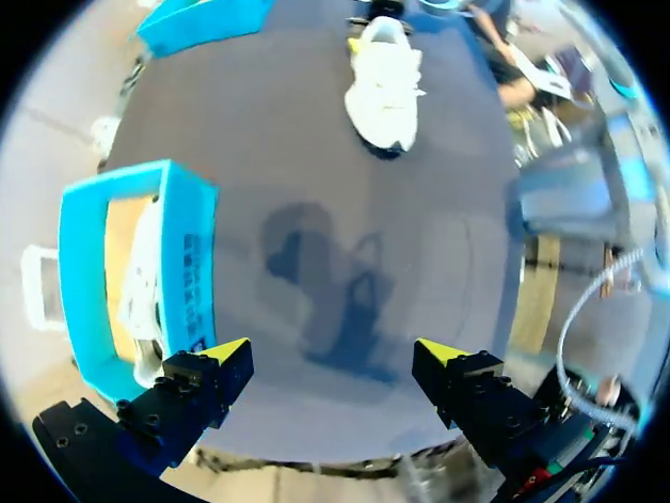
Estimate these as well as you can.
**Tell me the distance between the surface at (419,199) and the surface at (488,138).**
26.5cm

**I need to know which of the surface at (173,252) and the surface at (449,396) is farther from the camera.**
The surface at (173,252)

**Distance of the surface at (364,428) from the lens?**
36.8cm

